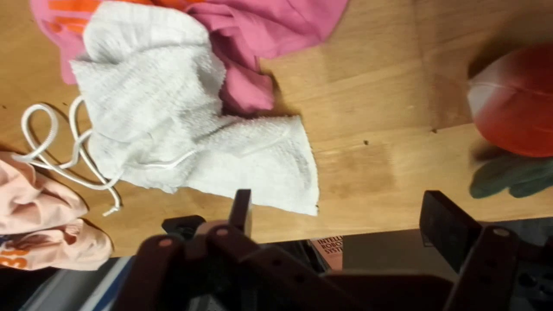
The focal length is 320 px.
Along the viewing direction, how far away is the white cloth located at (150,94)?
A) 452 millimeters
B) 281 millimeters
C) 1171 millimeters
D) 727 millimeters
B) 281 millimeters
Along the viewing direction, how far away is point (9,198)?
A) 314 millimeters
B) 218 millimeters
C) 452 millimeters
D) 152 millimeters
C) 452 millimeters
Along the viewing direction, how far away is point (18,290)?
A) 3089 millimeters
B) 460 millimeters
C) 1637 millimeters
D) 867 millimeters
D) 867 millimeters
Along the viewing direction, how far away is point (177,198)?
A) 102 millimeters
B) 215 millimeters
C) 452 millimeters
C) 452 millimeters
Along the viewing direction, how far away is point (324,187)?
A) 224 millimeters
B) 130 millimeters
C) 387 millimeters
C) 387 millimeters
Along the viewing direction, how far away is point (233,85)?
A) 616 millimeters
B) 1340 millimeters
C) 283 millimeters
D) 2917 millimeters
C) 283 millimeters
